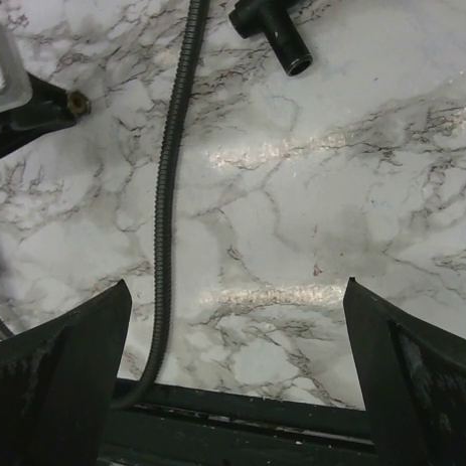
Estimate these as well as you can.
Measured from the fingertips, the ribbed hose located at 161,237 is 200 mm away.
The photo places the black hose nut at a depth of 264 mm.
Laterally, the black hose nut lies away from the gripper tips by 8 mm right.
